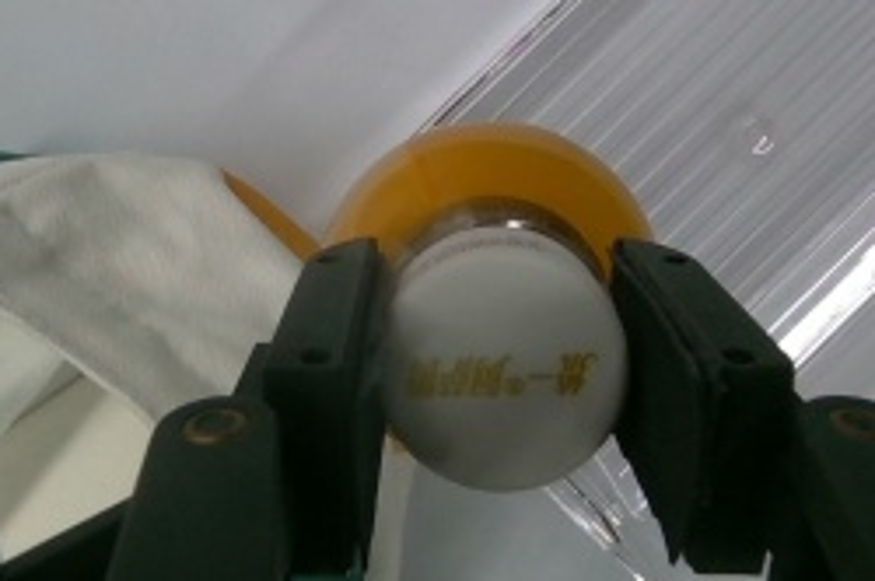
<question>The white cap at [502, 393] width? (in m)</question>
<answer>0.028 m</answer>
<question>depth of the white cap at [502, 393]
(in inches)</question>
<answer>3.6 in</answer>
